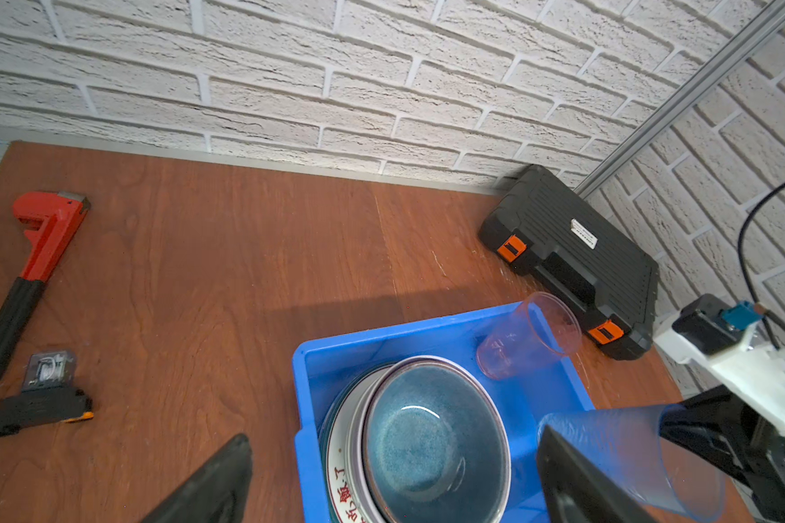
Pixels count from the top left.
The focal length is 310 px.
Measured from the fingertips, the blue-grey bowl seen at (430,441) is 27 cm away.
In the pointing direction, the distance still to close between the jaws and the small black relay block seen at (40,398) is 15 cm.
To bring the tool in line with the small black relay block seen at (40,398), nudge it left.
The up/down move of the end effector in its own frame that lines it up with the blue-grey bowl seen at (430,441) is 21 cm down.
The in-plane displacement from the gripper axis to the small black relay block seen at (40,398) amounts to 33 cm left and 14 cm down.
